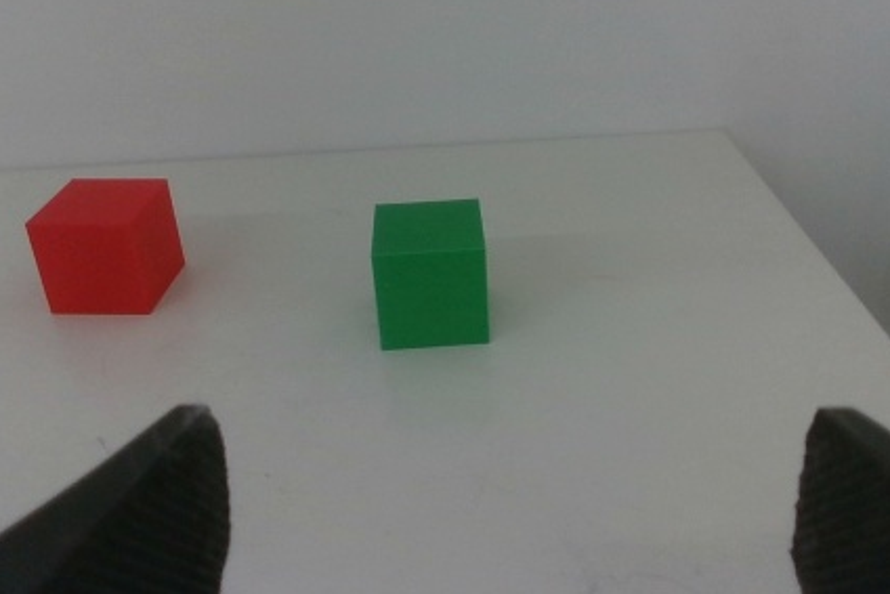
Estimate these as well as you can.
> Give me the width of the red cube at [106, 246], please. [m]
0.073 metres
